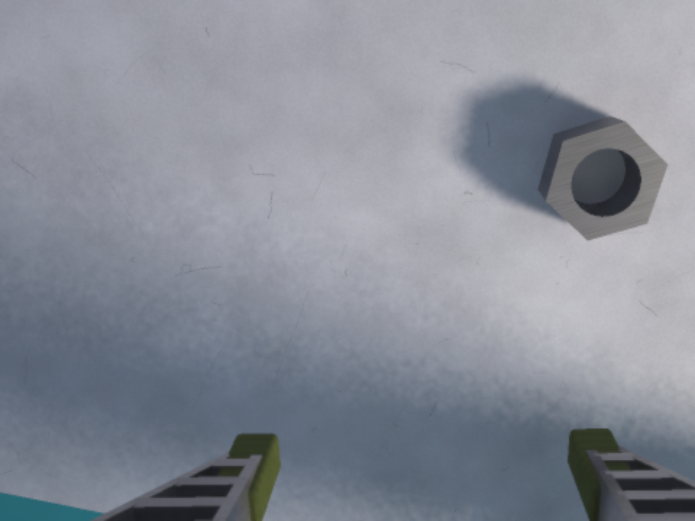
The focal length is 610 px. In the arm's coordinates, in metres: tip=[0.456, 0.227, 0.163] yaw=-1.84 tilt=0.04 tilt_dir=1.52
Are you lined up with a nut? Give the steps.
Nut: at (630, 193)
Spot straight below the gripper: (433, 272)
Gap right in the image ≈ 0.074 m
Gap up in the image ≈ 0.036 m
Image right, in the arm's axes = (cos(yaw), sin(yaw)) = (cos(-1.84), sin(-1.84)) = (-0.266, -0.964)
Image up, in the arm's axes = (-sin(yaw), cos(yaw)) = (0.964, -0.266)
Move = gap right × image right + gap up × image up = 0.074 × (-0.266, -0.964) + 0.036 × (0.964, -0.266) = (0.015, -0.081) m
Goal = tip + move = (0.456, 0.227) + (0.015, -0.081) = (0.471, 0.146) m
Distance to move = √(0.015² + (-0.081)²) = 0.082 m
Lined up (within 0.02 m)? 0.082 ≥ 0.02, so no
